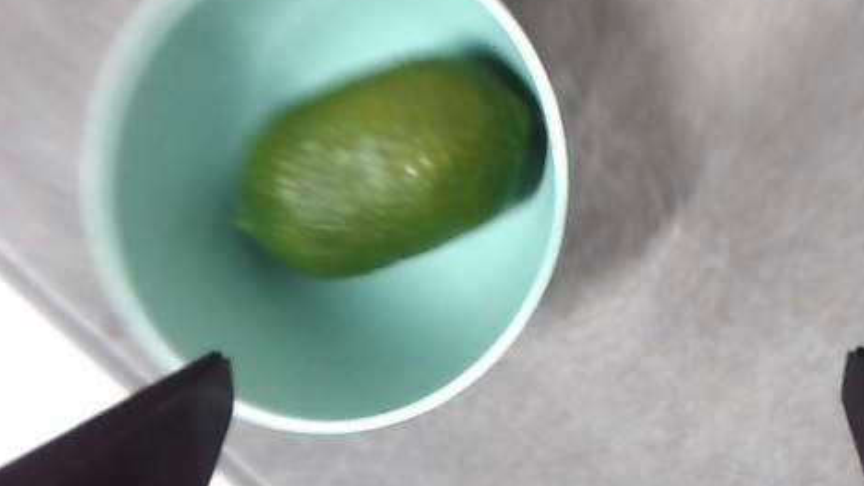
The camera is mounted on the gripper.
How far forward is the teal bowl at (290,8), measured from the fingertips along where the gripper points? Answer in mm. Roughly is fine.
approximately 125 millimeters
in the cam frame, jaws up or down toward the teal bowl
up
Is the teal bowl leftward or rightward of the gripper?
left
